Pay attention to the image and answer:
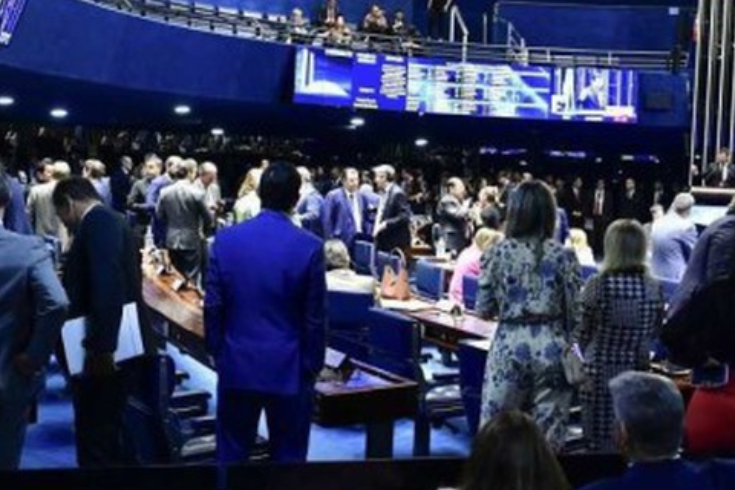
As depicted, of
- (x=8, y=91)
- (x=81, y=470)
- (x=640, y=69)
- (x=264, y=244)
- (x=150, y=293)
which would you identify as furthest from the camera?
(x=640, y=69)

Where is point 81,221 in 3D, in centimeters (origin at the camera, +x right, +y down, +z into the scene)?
(-114, -10, 509)

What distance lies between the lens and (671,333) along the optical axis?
155 inches

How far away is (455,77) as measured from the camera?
22.2 m

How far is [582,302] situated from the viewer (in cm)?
492

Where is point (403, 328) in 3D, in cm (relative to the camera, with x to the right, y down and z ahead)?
(18, 42, 621)

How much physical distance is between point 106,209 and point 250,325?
0.83 m

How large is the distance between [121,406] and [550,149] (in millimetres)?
22992

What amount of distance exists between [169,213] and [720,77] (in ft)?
56.9

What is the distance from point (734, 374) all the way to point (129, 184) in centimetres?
1555

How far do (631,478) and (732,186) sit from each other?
730 inches

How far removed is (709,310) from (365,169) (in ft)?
76.7

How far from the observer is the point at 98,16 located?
1587 cm

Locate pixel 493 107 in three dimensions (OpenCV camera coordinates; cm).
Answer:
(231, -251, 2241)

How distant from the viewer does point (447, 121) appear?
24.0 m

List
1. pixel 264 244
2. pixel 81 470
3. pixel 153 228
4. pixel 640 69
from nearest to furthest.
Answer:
pixel 81 470 → pixel 264 244 → pixel 153 228 → pixel 640 69

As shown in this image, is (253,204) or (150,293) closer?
(150,293)

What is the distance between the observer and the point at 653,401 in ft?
9.55

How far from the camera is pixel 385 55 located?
71.1ft

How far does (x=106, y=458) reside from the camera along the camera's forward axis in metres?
5.26

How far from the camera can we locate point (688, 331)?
3913 millimetres

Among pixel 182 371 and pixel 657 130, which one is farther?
pixel 657 130

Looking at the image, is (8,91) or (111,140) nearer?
(8,91)
